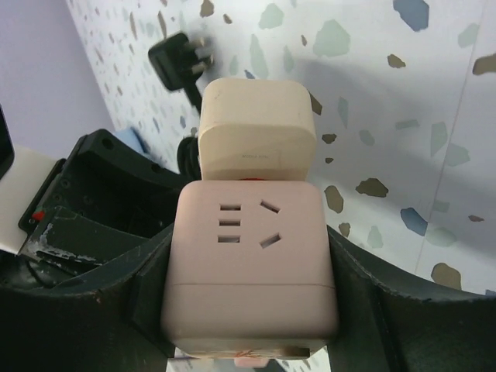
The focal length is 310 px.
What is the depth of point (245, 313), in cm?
9.2
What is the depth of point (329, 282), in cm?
9.9
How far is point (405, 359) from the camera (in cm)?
6.4
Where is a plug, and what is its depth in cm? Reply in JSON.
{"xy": [250, 292], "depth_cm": 9.5}
